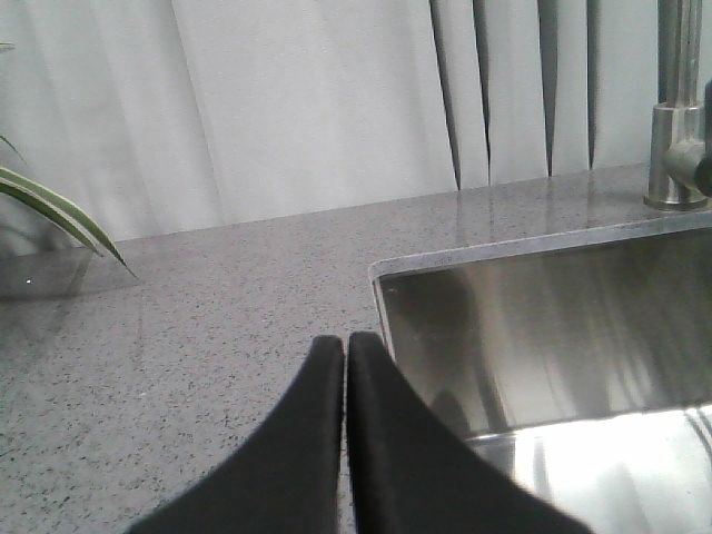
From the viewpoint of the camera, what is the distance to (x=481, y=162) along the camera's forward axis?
63.9cm

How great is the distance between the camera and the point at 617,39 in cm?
59.0

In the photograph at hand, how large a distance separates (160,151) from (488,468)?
0.60 metres

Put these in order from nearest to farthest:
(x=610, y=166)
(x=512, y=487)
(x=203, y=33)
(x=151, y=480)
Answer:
(x=512, y=487), (x=151, y=480), (x=203, y=33), (x=610, y=166)

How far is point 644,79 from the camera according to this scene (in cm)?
59.7

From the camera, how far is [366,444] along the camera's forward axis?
88mm

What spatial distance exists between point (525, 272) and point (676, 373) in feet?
0.62

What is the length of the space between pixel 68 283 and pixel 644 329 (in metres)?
0.55

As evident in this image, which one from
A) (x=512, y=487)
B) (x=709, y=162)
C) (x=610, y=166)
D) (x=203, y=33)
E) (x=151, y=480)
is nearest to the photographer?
(x=512, y=487)

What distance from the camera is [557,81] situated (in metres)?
0.61

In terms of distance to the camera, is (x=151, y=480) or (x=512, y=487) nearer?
(x=512, y=487)

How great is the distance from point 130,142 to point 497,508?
62.3 centimetres

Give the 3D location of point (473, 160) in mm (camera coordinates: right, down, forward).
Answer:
(153, -96, 638)

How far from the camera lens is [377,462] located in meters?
0.08

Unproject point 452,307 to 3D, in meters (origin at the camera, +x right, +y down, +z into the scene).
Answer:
(0.094, 0.055, 0.466)

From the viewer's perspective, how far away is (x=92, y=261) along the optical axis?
0.59 metres

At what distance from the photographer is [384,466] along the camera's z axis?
2.81 inches

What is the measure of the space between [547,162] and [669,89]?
17.3cm

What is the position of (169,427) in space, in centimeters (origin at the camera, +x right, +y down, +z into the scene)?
(-9.5, 10.3, 30.8)

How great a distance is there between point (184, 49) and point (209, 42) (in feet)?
0.09

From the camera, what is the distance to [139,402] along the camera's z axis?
1.104 feet

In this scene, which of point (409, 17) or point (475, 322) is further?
point (409, 17)

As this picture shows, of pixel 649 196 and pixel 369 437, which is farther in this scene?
pixel 649 196
